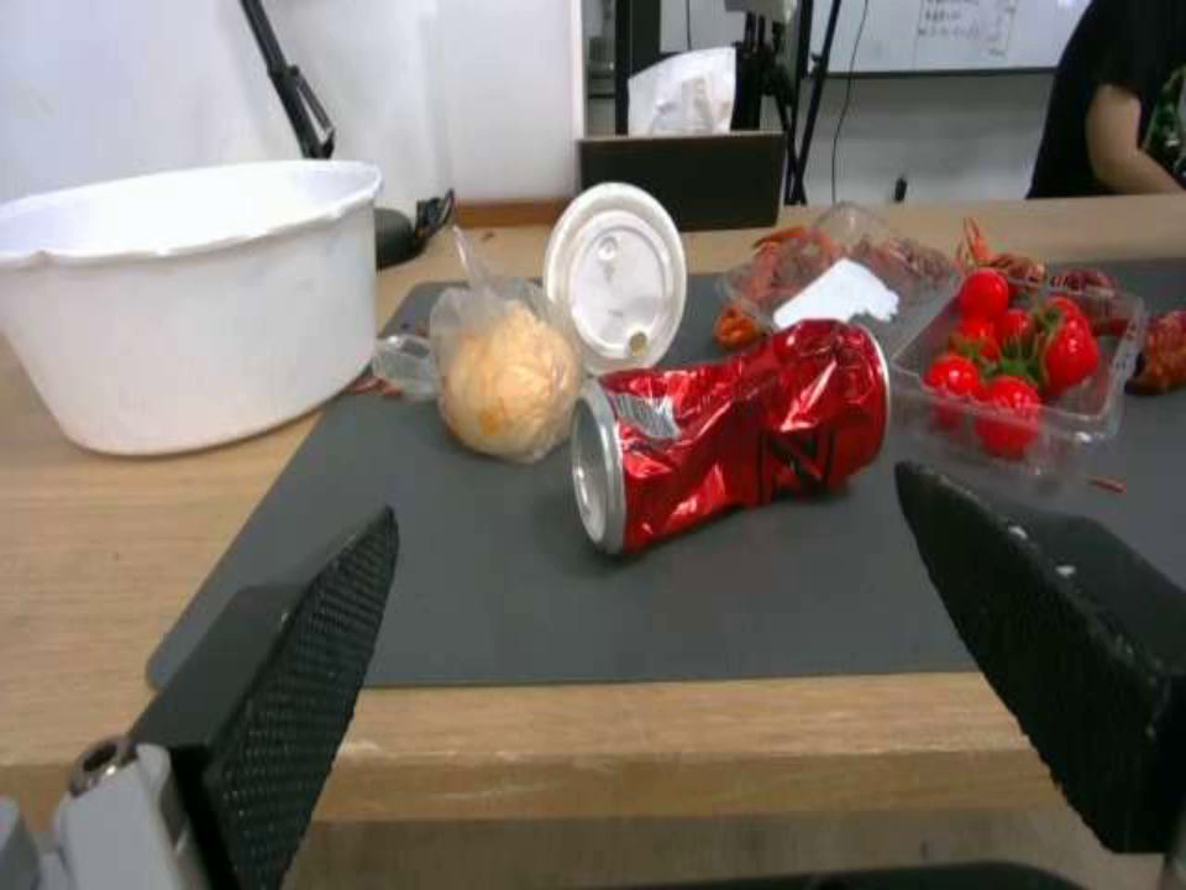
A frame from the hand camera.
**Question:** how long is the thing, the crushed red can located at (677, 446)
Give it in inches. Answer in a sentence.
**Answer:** In the real world, the longest dimension of the crushed red can located at (677, 446) is about 5.5in.

